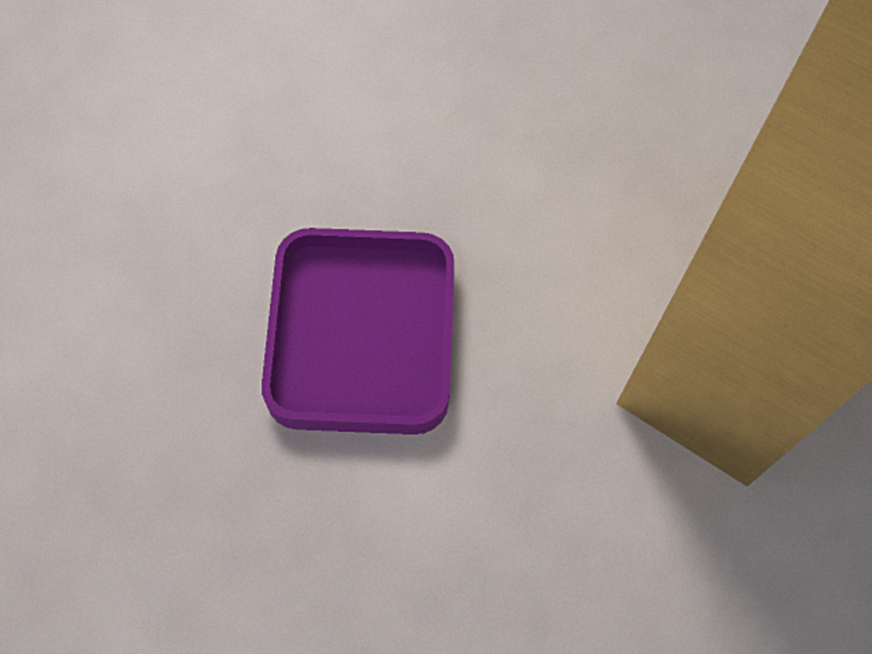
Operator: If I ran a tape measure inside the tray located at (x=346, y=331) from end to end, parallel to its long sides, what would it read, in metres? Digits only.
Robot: 0.068
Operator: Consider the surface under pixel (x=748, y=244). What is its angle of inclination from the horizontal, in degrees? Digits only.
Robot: 90
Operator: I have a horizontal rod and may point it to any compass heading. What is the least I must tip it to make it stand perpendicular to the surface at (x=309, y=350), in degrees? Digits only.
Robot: 90
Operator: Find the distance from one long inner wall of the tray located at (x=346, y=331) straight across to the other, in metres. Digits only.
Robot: 0.060
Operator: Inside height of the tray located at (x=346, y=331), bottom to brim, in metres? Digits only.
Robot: 0.009
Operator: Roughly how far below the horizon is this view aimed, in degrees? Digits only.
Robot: 68
